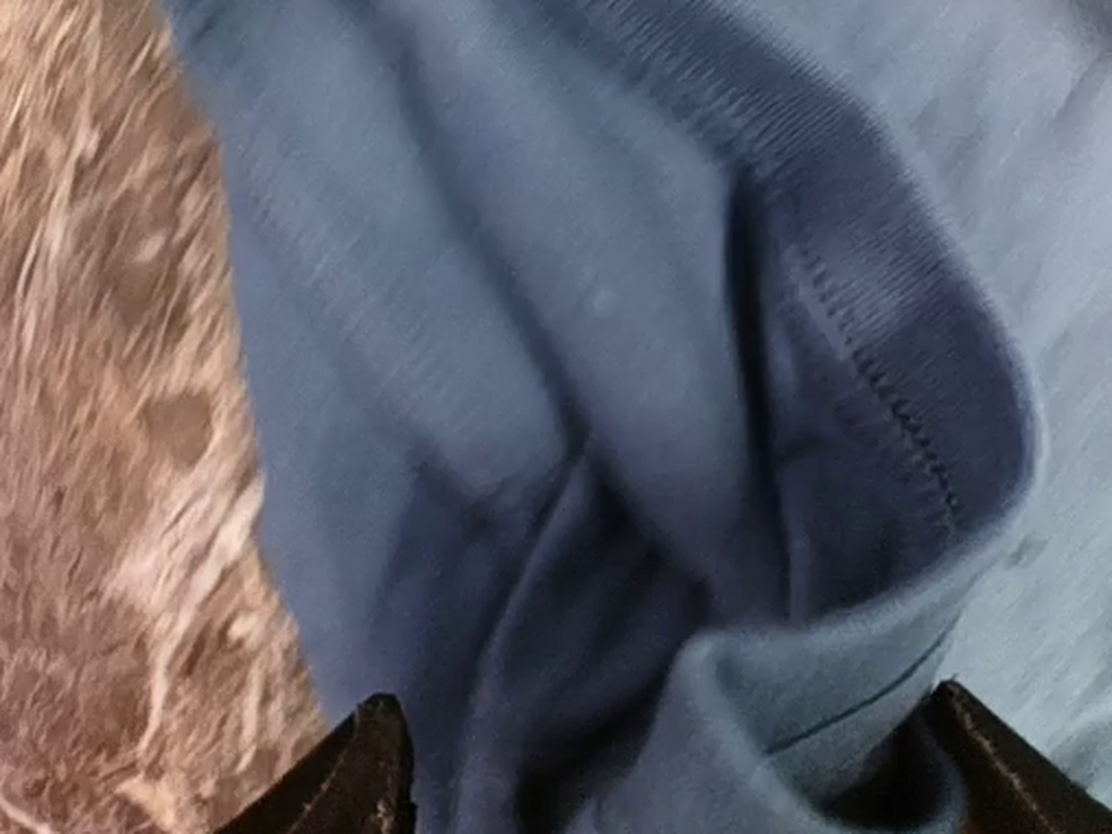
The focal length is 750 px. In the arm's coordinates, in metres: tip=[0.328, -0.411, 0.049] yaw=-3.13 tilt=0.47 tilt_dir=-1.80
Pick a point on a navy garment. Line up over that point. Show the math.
Navy garment: pixel (714, 180)
Spot straight below the gripper: (657, 699)
Gap right in the image ≈ 0.010 m
Gap up in the image ≈ 0.076 m
Image right, in the arm's axes = (cos(yaw), sin(yaw)) = (cos(-3.13), sin(-3.13)) = (-1.000, -0.012)
Image up, in the arm's axes = (-sin(yaw), cos(yaw)) = (0.012, -1.000)
Move = gap right × image right + gap up × image up = 0.010 × (-1.000, -0.012) + 0.076 × (0.012, -1.000) = (-0.009, -0.076) m
New position = tip + move = (0.328, -0.411) + (-0.009, -0.076) = (0.319, -0.487) m
Length of the move = √((-0.009)² + (-0.076)²) = 0.077 m
Already lined up (within 0.02 m)? 0.077 ≥ 0.02, so no
